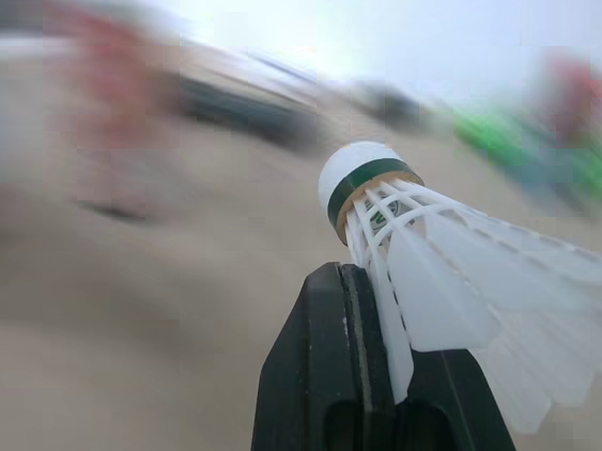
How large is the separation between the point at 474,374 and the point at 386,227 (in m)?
0.035

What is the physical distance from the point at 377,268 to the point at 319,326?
0.060 ft

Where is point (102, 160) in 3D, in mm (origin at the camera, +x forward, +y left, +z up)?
(295, 137, 44)

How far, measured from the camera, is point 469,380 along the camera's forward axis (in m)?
0.059

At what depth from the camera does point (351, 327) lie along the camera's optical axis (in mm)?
64

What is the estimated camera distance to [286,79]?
0.673 meters

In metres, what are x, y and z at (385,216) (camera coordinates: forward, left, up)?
(0.090, -0.018, 0.002)

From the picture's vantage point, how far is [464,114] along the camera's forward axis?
1.976 feet

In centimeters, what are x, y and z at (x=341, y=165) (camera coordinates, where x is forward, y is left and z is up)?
(10.7, -1.0, 1.5)

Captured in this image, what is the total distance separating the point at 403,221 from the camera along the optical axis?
0.281 feet

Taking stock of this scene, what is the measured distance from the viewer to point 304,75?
2.316 ft

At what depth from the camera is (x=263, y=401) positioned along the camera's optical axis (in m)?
0.061

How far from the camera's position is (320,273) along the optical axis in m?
0.077

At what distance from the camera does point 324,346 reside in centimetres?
6.1
